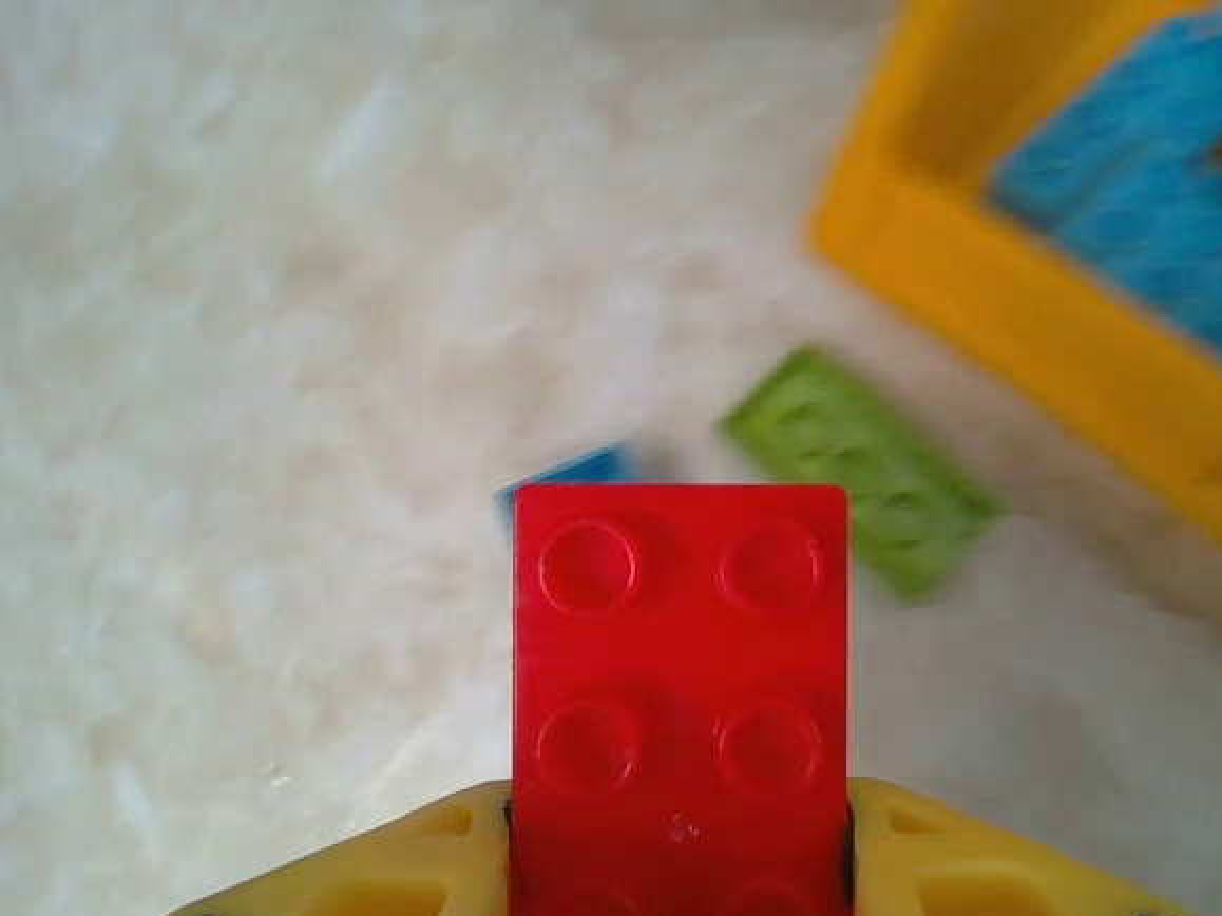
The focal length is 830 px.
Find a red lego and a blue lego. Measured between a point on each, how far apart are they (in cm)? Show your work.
Red lego: pixel (682, 803), depth: about 7.7 cm
Blue lego: pixel (613, 463), depth: about 20.1 cm
Gap across the image: about 4.2 cm
Depth gap = 20.1 - 7.7 = 12.4 cm
Total distance = sqrt(gap across the image^2 + depth gap^2) = sqrt(4.2^2 + 12.4^2) = 13.1 cm
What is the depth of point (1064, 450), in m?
0.205
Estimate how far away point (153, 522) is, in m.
0.235
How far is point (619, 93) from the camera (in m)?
0.250
